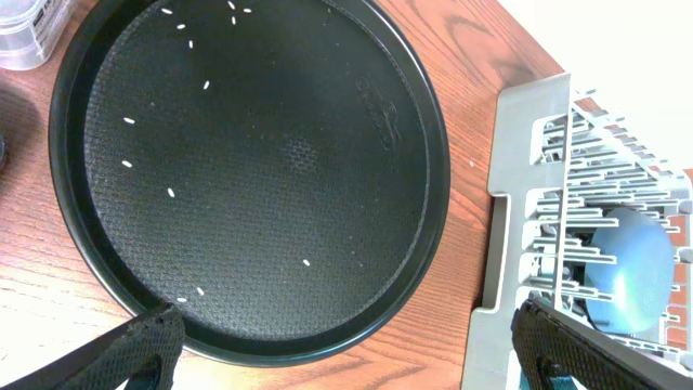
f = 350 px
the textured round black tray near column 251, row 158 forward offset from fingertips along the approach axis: 8.4 in
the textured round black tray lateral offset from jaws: 3.3 in left
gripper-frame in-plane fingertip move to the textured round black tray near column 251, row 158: 3.3 in left, then 1.2 in down
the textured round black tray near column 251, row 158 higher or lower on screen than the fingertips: higher
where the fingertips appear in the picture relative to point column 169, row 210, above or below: below
